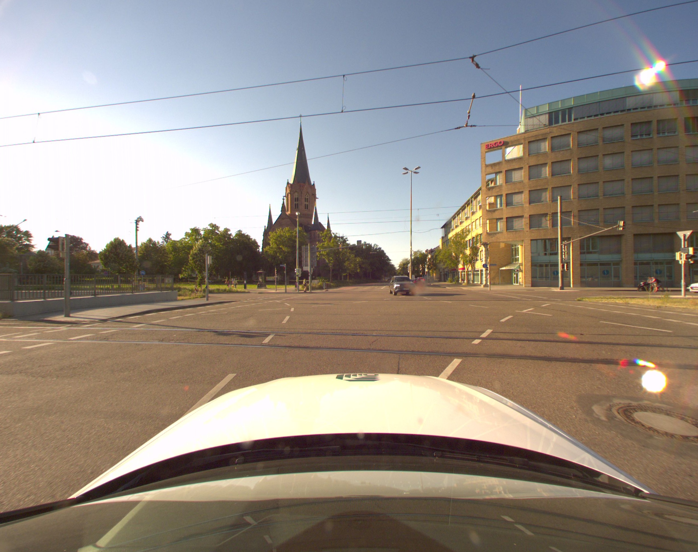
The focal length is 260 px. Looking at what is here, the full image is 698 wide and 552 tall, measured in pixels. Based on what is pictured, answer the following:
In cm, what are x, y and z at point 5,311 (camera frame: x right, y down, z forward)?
(-1446, 152, 1085)

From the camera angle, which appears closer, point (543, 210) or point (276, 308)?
point (276, 308)

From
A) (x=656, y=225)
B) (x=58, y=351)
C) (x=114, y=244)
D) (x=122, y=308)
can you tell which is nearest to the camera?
(x=58, y=351)

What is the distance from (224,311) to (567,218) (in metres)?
43.4

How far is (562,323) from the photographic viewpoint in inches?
313

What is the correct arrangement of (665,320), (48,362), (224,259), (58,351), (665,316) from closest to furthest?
(48,362) → (58,351) → (665,320) → (665,316) → (224,259)

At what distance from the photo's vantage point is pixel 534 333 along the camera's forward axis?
22.4 ft

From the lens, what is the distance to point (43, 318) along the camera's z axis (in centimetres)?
1058

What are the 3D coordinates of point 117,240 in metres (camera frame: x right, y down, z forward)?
(-35.86, -5.09, 39.66)

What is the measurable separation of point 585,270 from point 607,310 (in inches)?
1272

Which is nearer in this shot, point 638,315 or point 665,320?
point 665,320

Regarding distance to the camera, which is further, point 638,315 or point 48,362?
point 638,315

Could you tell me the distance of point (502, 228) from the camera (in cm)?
3929

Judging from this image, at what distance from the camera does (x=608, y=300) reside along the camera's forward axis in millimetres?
15326

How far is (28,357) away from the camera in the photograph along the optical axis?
214 inches

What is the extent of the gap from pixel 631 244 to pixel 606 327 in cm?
3880

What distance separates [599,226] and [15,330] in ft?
167

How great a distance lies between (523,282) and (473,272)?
16283mm

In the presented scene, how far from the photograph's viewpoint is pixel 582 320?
8.40m

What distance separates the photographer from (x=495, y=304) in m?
13.7

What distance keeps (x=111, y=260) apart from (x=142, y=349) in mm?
44564

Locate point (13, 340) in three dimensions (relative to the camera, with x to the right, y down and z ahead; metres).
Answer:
(-9.15, 1.74, 7.02)

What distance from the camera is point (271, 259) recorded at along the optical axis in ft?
216
